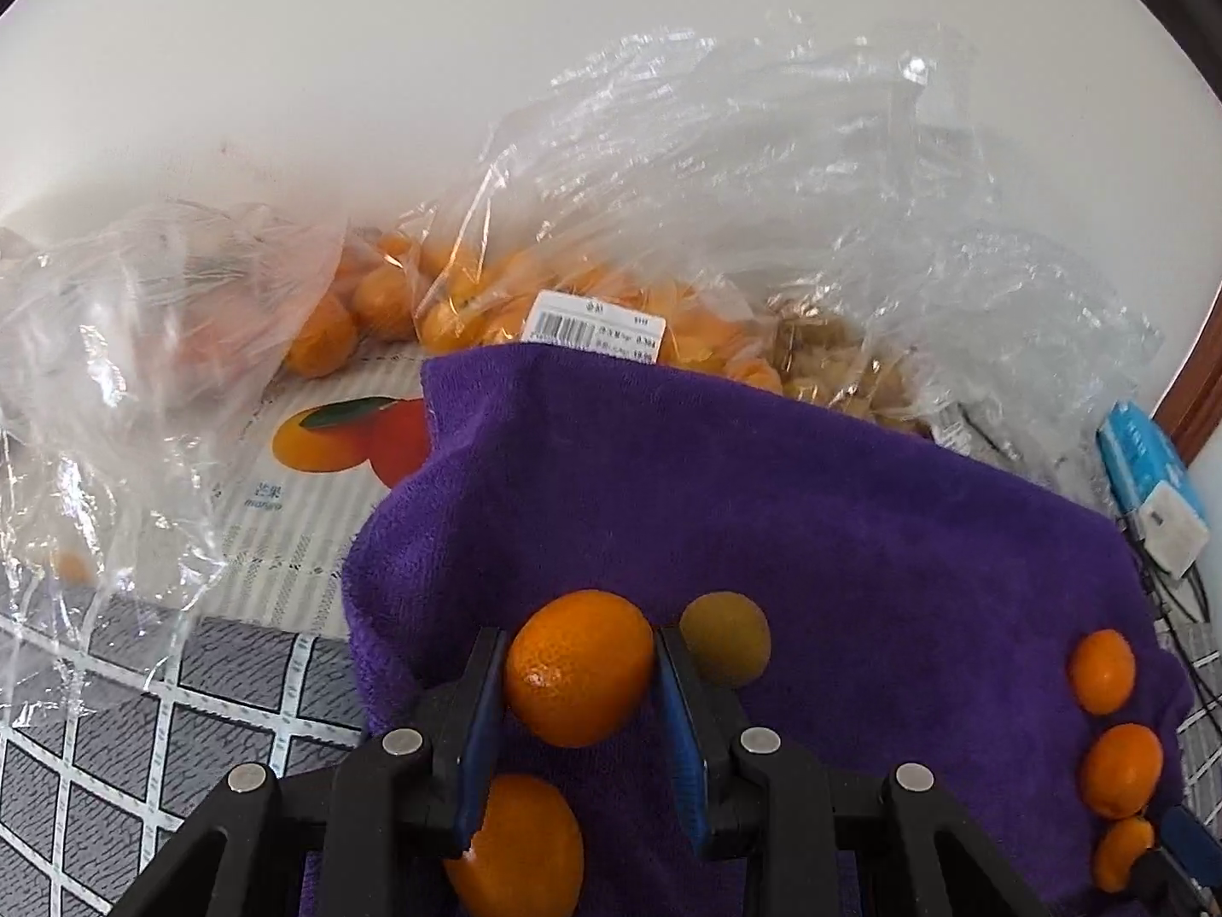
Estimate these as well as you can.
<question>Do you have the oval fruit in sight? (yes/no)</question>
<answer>Yes.</answer>
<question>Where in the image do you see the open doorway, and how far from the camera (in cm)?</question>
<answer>Not in this picture.</answer>
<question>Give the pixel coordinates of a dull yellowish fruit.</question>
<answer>(724, 640)</answer>
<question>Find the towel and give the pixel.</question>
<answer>(887, 565)</answer>
